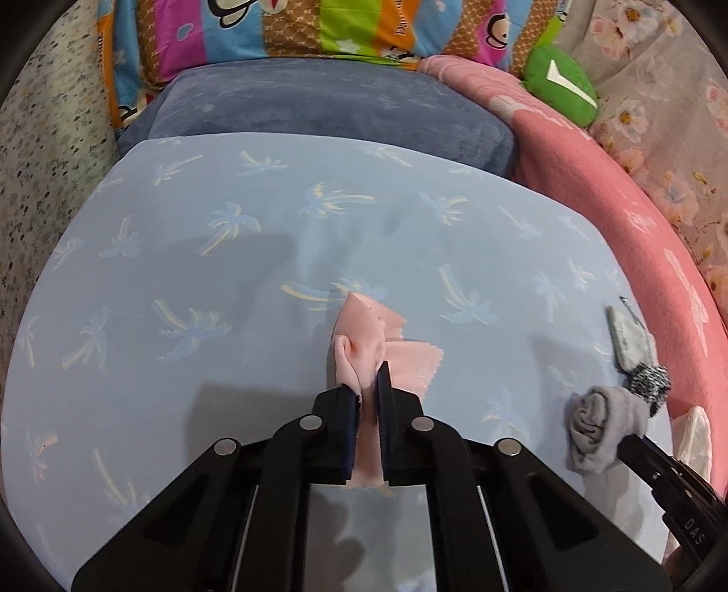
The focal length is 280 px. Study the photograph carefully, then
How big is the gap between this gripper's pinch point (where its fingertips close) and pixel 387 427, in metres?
0.054

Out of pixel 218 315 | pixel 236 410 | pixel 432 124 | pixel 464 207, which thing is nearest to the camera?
pixel 236 410

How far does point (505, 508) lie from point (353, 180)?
23.0cm

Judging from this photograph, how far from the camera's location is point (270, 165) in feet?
0.697

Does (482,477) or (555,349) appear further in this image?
(555,349)

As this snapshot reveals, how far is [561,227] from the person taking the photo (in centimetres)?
27.1

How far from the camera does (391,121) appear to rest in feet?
1.240

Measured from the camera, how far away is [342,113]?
1.116ft

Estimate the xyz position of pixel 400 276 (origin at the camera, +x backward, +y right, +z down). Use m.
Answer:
(-0.174, 0.019, -0.013)

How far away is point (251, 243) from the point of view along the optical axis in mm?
166

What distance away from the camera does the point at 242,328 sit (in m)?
0.136

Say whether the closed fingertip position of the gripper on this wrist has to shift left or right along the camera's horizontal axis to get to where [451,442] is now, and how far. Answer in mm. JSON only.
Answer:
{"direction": "right", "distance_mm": 23}

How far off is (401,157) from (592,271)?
0.247m

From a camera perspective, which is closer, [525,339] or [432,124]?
[525,339]

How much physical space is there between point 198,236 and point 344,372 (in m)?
0.139

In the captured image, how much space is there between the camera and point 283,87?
1.059 ft

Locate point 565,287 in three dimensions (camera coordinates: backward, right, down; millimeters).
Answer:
(-212, 180, -9)

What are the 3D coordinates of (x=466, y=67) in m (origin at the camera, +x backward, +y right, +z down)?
(-0.571, 0.280, -0.671)

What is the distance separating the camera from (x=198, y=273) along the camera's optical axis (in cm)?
14.7

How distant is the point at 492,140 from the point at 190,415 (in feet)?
2.093

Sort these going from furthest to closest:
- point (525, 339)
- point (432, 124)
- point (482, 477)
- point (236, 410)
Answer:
point (432, 124) → point (525, 339) → point (236, 410) → point (482, 477)

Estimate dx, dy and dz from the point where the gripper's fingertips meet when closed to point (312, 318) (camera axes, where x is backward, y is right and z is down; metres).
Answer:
(-0.017, -0.030, -0.024)

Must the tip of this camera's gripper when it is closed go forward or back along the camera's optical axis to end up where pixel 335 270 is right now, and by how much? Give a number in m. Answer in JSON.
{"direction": "forward", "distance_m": 0.037}

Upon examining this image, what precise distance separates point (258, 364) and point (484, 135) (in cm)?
57.6

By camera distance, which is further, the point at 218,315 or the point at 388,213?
the point at 388,213

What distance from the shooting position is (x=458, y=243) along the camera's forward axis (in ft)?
0.663

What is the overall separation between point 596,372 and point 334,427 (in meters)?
0.220
